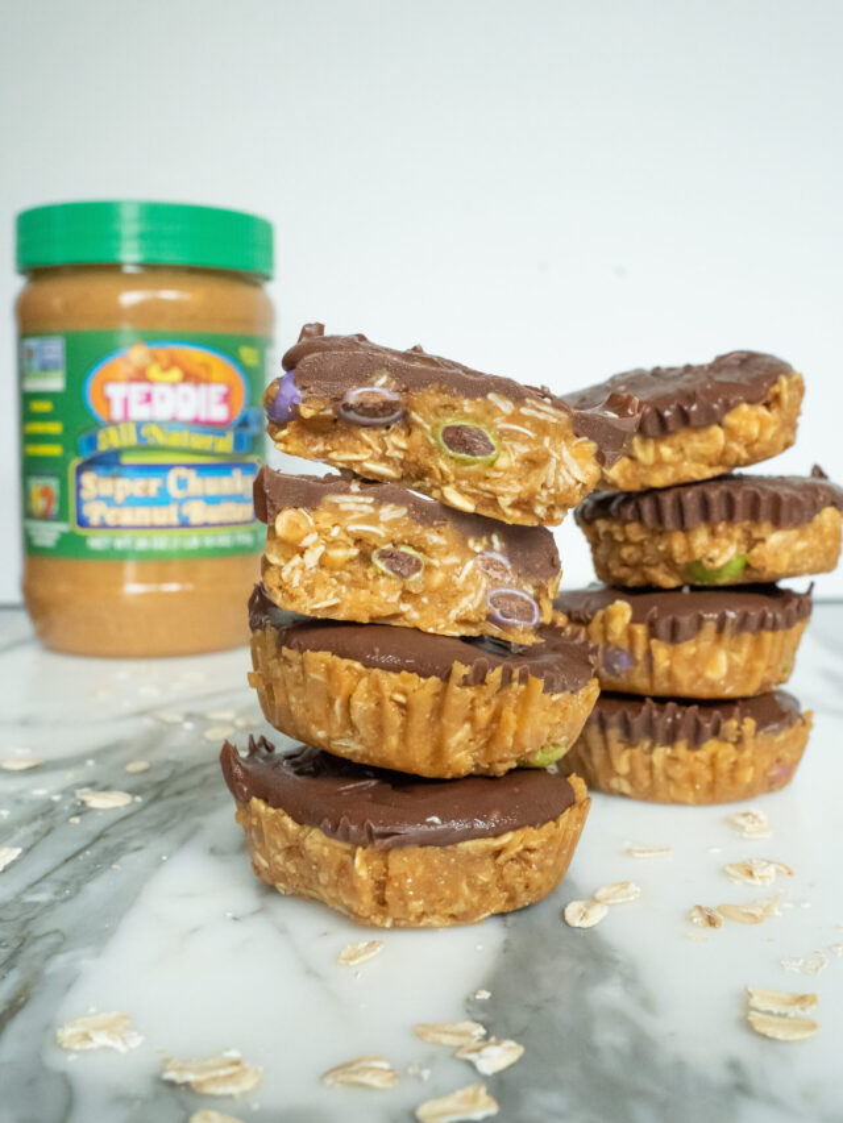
Query: The creamy peanut butter in jar located at [140, 423]: how long?
Result: I'd say 142 mm.
Query: Does the creamy peanut butter in jar located at [140, 423] surpass 30 mm in width? True or false?
Result: true
Query: Find the depth of the green plastic lid located at [144, 237].
Result: 564 mm, roughly.
Query: Work out how long the scattered oat flake located at [214, 1073] is.
Result: About 17 mm, I think.
Query: Does the stack of oat cup located at [416, 635] fit in 120 mm of space side to side? True or false?
Result: true
